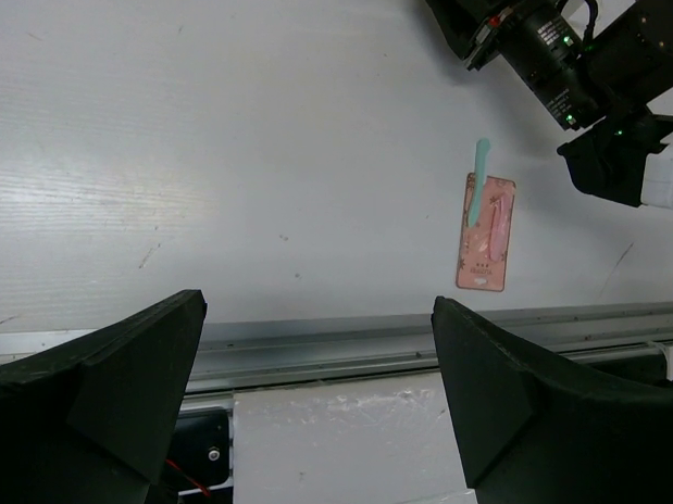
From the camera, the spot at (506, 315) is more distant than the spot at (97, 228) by 158 millimetres.
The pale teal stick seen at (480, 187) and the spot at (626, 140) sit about 154 millimetres from each other.
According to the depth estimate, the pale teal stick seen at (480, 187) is 497 millimetres from the camera.
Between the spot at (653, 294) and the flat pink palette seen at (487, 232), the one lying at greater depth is the spot at (653, 294).
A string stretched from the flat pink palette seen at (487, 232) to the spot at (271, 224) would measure 258 millimetres.
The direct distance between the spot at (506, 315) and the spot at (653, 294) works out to 263 millimetres.
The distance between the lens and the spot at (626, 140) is 372 millimetres.
